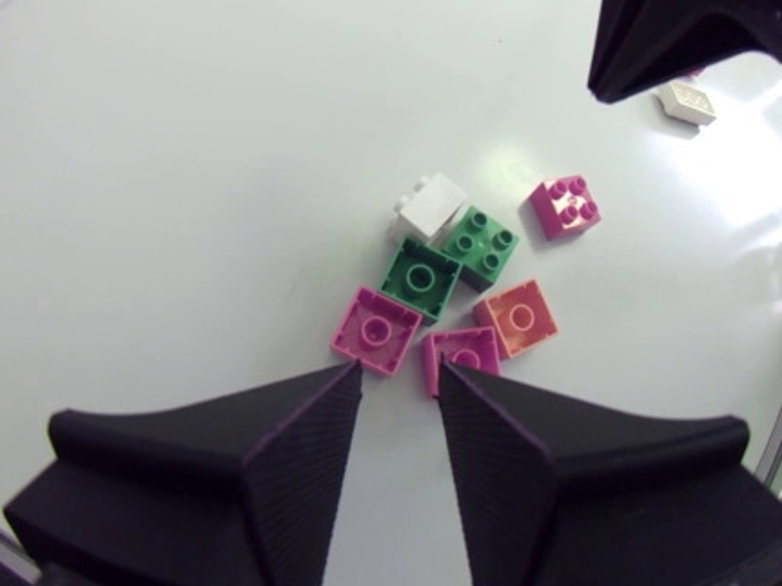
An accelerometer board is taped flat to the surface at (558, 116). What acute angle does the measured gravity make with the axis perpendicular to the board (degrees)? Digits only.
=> 0
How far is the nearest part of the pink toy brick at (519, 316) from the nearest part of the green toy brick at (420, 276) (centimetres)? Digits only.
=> 1.5
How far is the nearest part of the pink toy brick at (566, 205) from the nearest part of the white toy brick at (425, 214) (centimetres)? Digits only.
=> 5.5
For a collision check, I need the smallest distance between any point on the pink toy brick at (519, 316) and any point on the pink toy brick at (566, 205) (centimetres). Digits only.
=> 4.0
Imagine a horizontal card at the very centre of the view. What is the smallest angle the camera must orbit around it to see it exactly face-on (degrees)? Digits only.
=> 17
